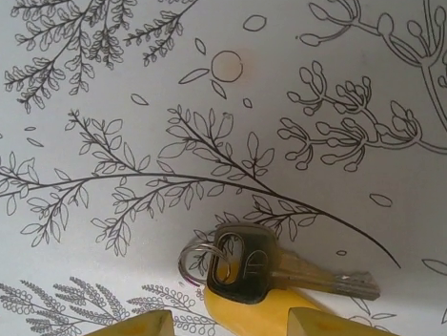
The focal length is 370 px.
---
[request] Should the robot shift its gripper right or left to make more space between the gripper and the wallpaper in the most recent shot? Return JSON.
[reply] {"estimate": "right"}
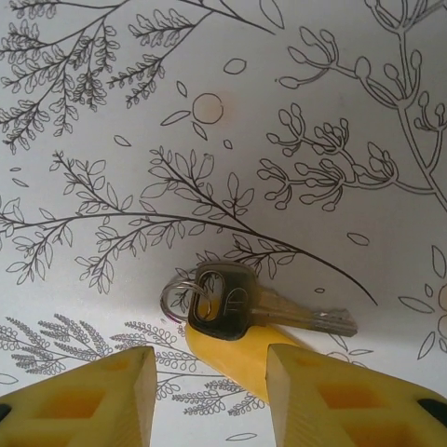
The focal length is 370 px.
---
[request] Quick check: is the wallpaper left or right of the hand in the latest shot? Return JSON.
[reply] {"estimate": "left"}
